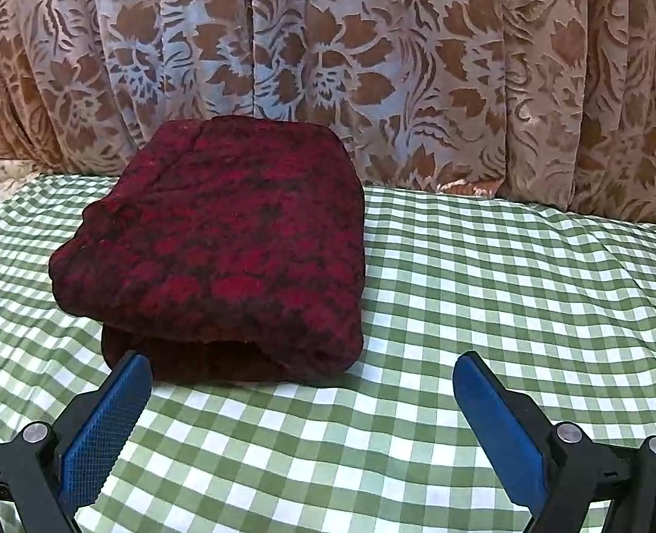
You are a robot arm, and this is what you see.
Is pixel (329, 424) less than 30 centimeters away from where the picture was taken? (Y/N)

Y

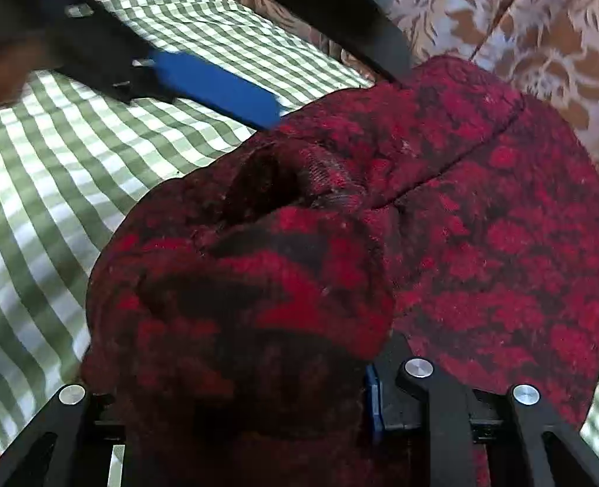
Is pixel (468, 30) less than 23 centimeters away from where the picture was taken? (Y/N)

N

